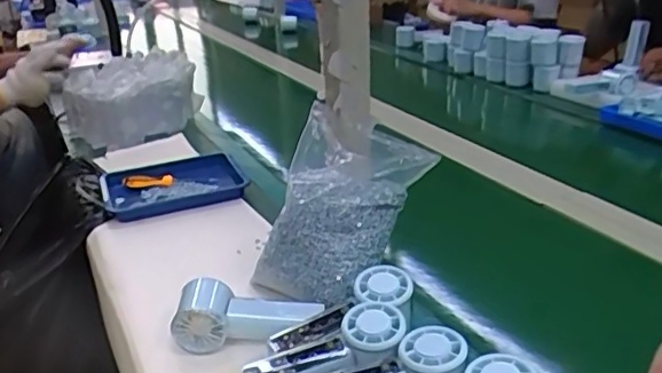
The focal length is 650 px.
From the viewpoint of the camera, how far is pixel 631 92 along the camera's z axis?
119.2 centimetres

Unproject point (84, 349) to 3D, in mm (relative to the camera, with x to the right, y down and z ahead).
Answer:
(-353, 234, 924)

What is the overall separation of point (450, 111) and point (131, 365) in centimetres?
112.5

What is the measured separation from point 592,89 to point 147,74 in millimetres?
827

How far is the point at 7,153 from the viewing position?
1.474 meters

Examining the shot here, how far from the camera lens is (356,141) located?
27.19 inches

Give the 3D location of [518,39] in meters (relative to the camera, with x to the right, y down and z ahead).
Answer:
(0.384, -0.302, 1.323)

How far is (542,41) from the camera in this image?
129.6cm

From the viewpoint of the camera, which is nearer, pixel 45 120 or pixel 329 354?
pixel 329 354

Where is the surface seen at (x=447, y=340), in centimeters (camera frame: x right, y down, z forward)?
(9.8, 13.0, 54.5)

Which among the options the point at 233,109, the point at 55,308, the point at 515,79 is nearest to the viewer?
the point at 55,308

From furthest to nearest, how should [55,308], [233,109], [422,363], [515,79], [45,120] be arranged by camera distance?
[233,109] > [45,120] > [515,79] > [55,308] > [422,363]

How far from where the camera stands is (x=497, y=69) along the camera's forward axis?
1.410 m

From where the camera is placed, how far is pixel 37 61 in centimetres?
122.0

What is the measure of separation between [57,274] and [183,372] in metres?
0.392

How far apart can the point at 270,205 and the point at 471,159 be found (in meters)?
0.357

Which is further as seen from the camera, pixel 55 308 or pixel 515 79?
pixel 515 79

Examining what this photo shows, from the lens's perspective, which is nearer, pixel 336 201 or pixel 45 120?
pixel 336 201

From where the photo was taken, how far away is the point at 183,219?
890 millimetres

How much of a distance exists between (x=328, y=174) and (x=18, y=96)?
2.672 ft

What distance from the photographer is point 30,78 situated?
121.6 cm

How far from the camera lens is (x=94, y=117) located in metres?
1.145

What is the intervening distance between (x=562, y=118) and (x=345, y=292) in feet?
2.742
